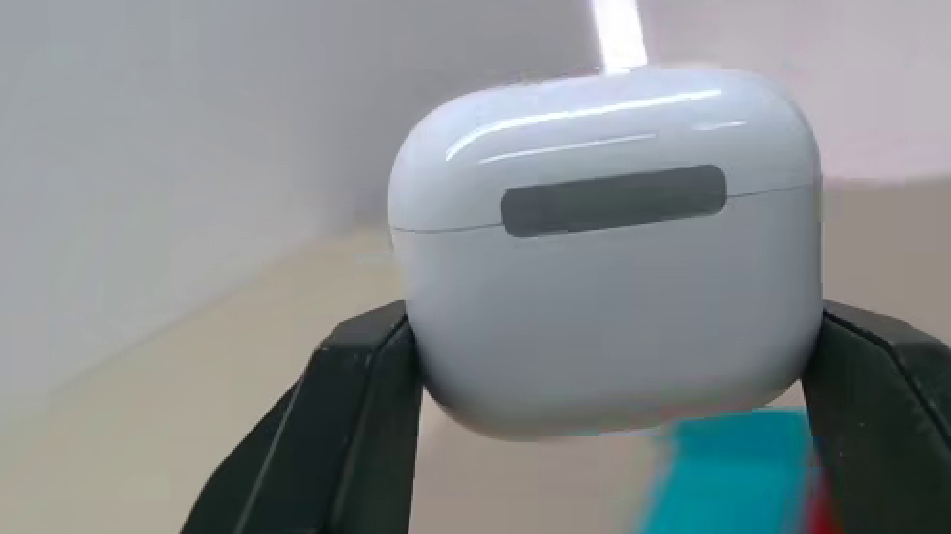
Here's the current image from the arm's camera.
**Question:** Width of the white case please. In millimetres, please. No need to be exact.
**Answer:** Around 47 mm.

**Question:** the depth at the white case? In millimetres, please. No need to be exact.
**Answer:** Around 83 mm.

